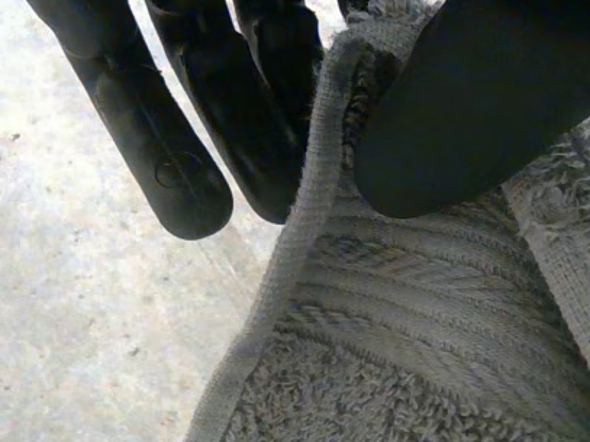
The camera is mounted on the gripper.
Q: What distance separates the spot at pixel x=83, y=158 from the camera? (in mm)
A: ~728 millimeters
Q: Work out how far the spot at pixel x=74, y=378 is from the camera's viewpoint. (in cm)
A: ~64.3 centimeters
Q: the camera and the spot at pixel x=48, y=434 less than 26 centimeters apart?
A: no
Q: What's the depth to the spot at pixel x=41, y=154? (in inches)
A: ~28.3 inches
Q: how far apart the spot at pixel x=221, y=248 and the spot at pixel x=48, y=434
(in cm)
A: ~27.5 centimeters
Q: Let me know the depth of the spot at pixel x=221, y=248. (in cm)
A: ~72.5 centimeters
